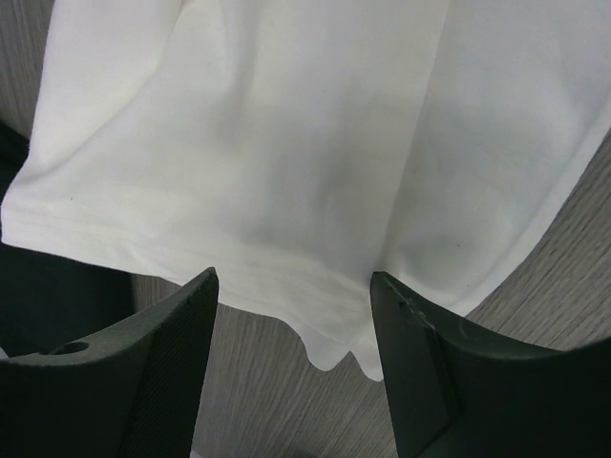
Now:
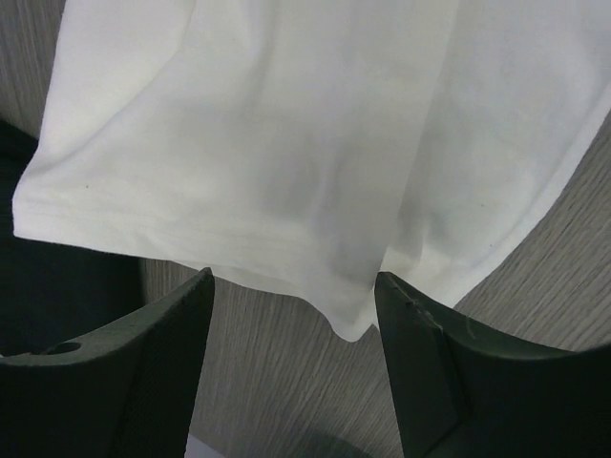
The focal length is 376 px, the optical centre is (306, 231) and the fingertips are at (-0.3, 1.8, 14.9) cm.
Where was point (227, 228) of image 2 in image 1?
[207, 248]
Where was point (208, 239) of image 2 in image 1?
[188, 257]
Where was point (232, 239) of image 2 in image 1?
[210, 260]
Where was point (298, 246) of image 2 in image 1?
[281, 268]
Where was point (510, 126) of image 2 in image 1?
[489, 166]
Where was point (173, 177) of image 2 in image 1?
[154, 195]
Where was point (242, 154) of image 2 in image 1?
[221, 175]
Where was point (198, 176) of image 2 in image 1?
[178, 194]
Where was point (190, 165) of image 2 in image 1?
[171, 183]
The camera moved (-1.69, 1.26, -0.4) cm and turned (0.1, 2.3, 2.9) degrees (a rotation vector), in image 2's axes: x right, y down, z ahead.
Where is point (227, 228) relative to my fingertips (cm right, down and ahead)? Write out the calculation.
In image 1: (207, 248)
Lens distortion: small
Without the rotation = (207, 248) rotated by (-0.1, -2.3, -2.9) degrees = (192, 254)
Disparity in x = 192 - 227 = -35 px
Pixels from centre = 192 - 306 = -114 px
Depth = (focal length × move right - pixels from centre × move ahead) / disparity = (376 × (-1.69) - (-114) × (-0.4)) / (-35) = (-635.44 - 45.6) / (-35) = -681.04 / (-35) = 19.5 cm
Right of the camera = (x - centre x) × depth / focal length = (227 - 306) × 19.5 / 376 = -4.1 cm
Down from the camera = (y - centre y) × depth / focal length = (228 - 231) × 19.5 / 376 = -0.2 cm
From the fingertips = (right, down, depth) - fingertips = (-4.1, -0.2, 19.5) - (-0.3, 1.8, 14.9) = (-3.8, -2.0, 4.6) cm
Between the fingers? no
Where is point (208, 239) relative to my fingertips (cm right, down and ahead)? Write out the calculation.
In image 1: (188, 257)
Lens distortion: small
Without the rotation = (188, 257) rotated by (-0.1, -2.3, -2.9) degrees = (173, 264)
Disparity in x = 173 - 208 = -35 px
Pixels from centre = 173 - 306 = -133 px
Depth = (focal length × move right - pixels from centre × move ahead) / disparity = (376 × (-1.69) - (-133) × (-0.4)) / (-35) = (-635.44 - 53.2) / (-35) = -688.64 / (-35) = 19.7 cm
Right of the camera = (x - centre x) × depth / focal length = (208 - 306) × 19.7 / 376 = -5.1 cm
Down from the camera = (y - centre y) × depth / focal length = (239 - 231) × 19.7 / 376 = 0.4 cm
From the fingertips = (right, down, depth) - fingertips = (-5.1, 0.4, 19.7) - (-0.3, 1.8, 14.9) = (-4.8, -1.4, 4.8) cm
Between the fingers? no
